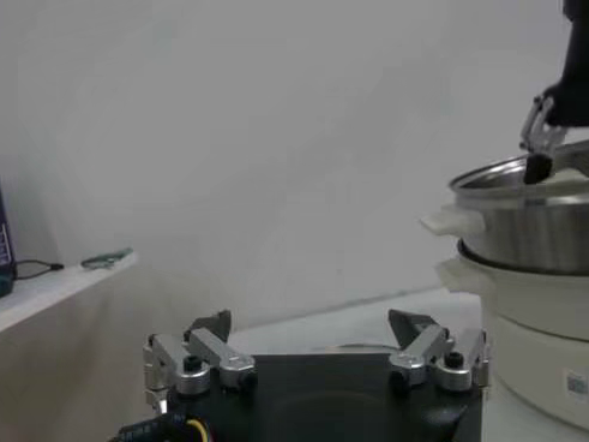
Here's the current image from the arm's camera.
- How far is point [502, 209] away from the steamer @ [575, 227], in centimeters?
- Approx. 5.8 cm
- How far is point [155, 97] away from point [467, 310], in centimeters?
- Approx. 67.0 cm
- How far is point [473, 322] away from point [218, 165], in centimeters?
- Approx. 51.3 cm
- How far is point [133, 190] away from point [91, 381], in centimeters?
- Approx. 43.9 cm
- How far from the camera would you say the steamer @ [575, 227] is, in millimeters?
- Approx. 290 mm
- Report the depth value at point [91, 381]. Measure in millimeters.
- Approx. 856 mm
